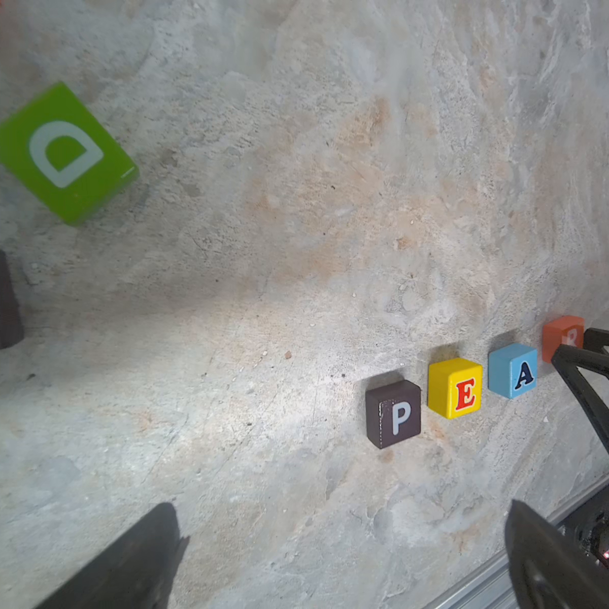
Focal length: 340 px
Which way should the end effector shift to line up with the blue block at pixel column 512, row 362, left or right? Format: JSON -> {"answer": "right"}
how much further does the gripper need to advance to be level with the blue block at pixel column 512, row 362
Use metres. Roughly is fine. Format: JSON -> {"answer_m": 0.13}
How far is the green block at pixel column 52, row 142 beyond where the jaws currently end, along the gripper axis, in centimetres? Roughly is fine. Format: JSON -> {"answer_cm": 5}
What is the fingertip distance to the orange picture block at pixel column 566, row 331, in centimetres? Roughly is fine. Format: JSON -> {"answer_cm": 24}
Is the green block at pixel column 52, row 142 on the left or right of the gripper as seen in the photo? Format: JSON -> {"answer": "left"}
